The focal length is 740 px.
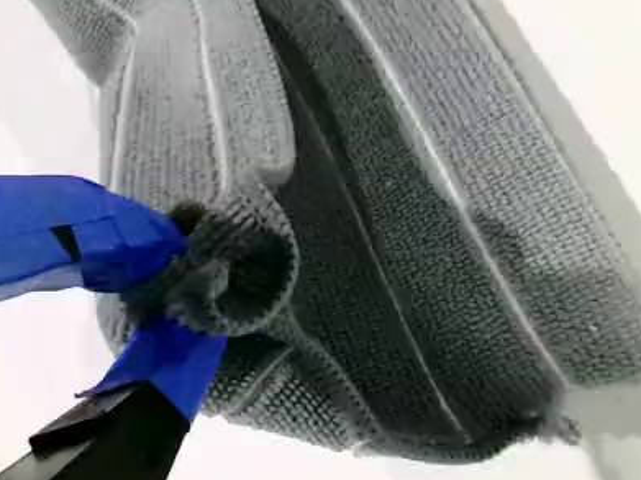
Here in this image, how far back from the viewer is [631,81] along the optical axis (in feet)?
0.469

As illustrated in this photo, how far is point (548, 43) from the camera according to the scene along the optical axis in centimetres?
15.3

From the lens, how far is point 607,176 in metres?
0.147

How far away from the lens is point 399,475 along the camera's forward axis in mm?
198

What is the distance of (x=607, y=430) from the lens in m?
0.157

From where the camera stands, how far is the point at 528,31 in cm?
15.5

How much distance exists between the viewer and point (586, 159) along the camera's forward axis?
0.149 meters

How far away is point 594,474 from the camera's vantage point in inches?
6.35
